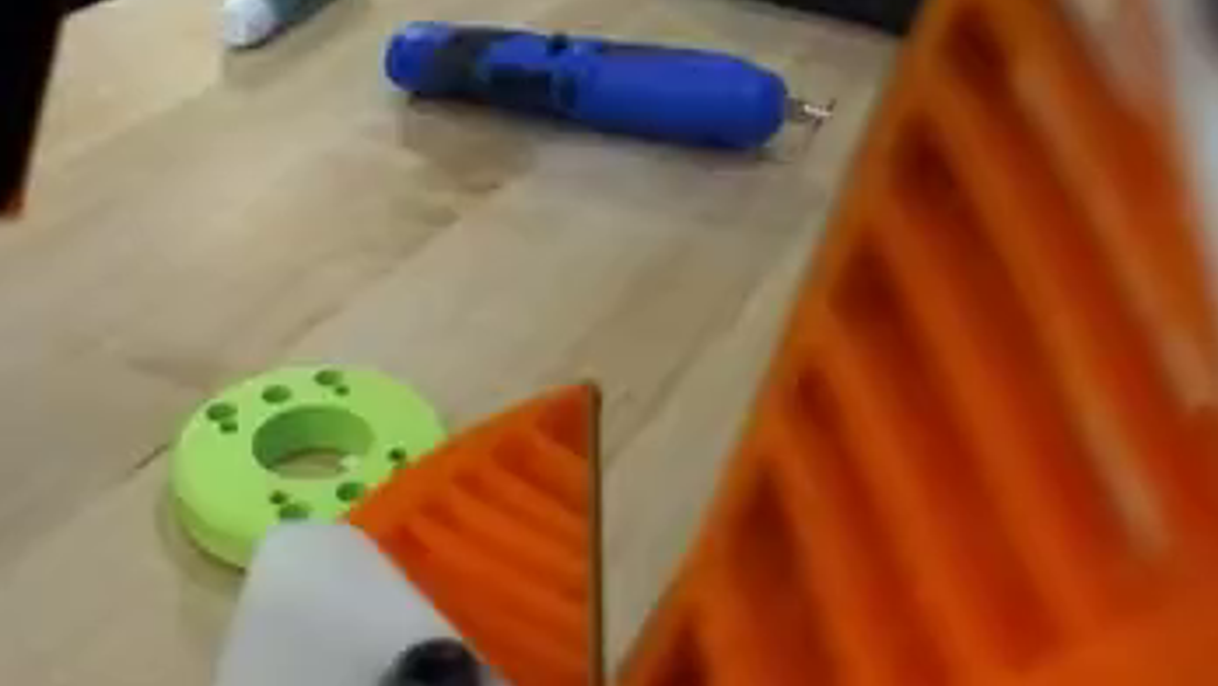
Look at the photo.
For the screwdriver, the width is 4.3 centimeters.
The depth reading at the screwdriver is 62.4 centimeters.
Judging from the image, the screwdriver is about 23.3 centimeters long.
